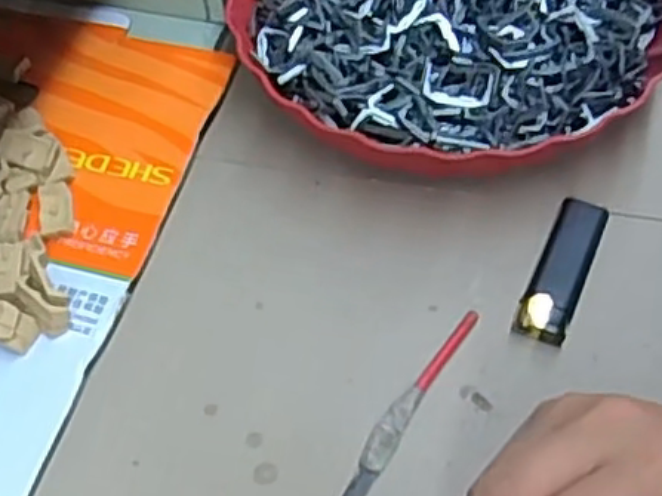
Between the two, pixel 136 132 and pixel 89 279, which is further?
pixel 136 132

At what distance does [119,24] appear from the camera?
548mm

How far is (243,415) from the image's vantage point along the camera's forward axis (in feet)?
1.362

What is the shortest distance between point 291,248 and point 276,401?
8.9cm

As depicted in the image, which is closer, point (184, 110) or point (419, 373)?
point (419, 373)

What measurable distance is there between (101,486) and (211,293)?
0.355ft

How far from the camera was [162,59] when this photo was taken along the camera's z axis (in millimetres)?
526

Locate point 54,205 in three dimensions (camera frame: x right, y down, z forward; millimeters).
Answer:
(-145, -22, 465)

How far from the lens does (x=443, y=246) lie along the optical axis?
0.467 metres

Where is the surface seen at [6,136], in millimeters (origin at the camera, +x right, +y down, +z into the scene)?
(-175, -60, 478)

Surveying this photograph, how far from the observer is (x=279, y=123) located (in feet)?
1.671

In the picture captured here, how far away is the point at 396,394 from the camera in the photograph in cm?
41.9

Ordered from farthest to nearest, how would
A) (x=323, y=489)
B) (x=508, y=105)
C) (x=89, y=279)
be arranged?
(x=508, y=105) → (x=89, y=279) → (x=323, y=489)

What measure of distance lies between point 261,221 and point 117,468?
15.1 centimetres

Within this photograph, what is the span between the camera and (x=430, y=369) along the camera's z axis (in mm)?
418

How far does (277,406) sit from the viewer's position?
0.418 metres

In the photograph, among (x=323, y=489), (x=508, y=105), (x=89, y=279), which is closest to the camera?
(x=323, y=489)

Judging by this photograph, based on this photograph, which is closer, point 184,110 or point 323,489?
point 323,489

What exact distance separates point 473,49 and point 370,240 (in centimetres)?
13.1

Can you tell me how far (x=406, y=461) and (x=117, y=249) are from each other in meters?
0.178

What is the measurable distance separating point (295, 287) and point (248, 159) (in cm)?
8.7

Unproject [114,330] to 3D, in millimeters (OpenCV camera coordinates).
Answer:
(-104, 40, 428)

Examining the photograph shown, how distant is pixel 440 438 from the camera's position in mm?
403
